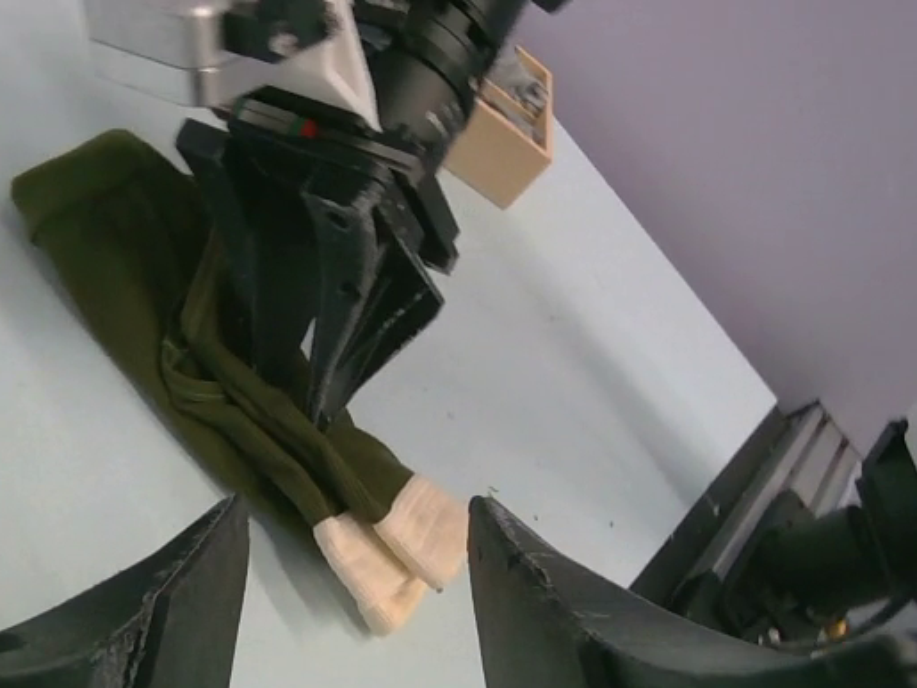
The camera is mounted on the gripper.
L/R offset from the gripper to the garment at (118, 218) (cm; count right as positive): -10
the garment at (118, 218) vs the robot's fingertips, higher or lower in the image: higher
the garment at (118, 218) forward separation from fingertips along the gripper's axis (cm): 18
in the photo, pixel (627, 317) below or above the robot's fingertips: above
